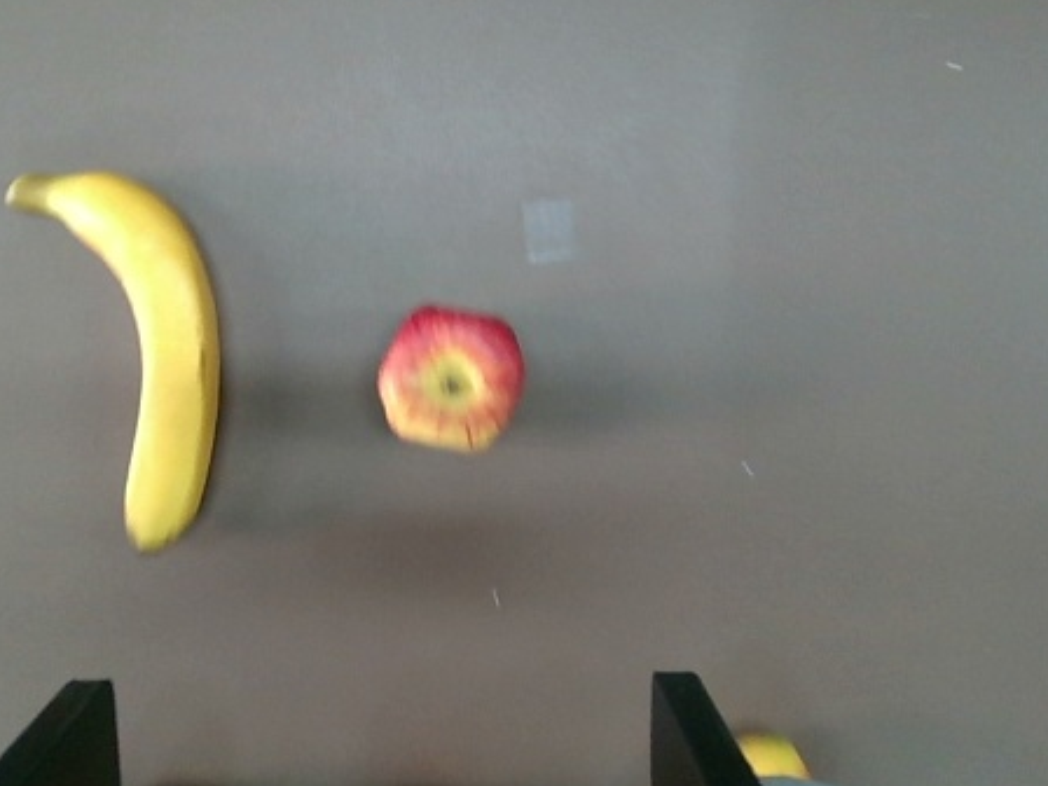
Q: If a line-scan sensor read this frame column by column starting from the left edge, which would it capture first, the banana or the apple?
A: the banana
Q: After a vertical flip of this frame, where would the banana appear: left or right?
A: left
